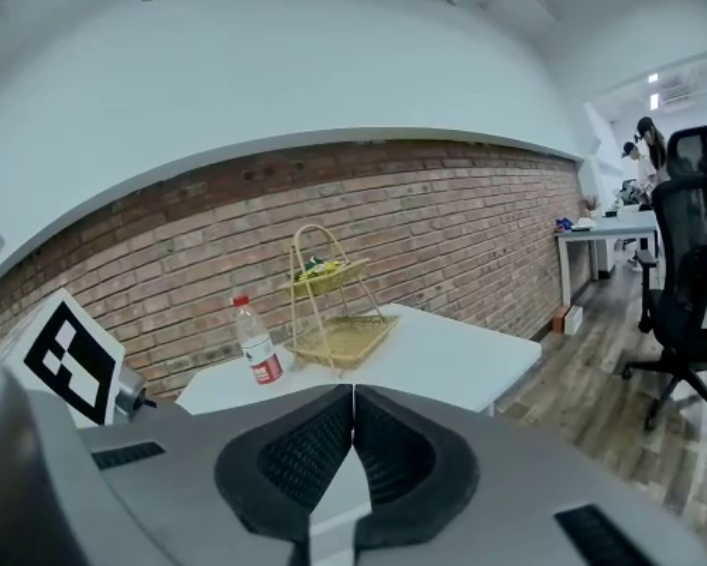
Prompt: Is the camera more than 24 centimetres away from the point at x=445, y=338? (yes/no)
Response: yes

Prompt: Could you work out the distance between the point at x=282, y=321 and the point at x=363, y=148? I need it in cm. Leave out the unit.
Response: 77.5

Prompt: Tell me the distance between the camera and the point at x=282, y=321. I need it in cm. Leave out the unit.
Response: 75.7

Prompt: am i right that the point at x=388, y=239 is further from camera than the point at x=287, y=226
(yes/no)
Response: yes

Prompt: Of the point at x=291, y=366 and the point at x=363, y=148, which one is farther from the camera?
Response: point at x=363, y=148

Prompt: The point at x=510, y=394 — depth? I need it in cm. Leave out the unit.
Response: 100.5

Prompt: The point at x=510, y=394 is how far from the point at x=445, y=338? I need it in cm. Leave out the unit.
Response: 102.5

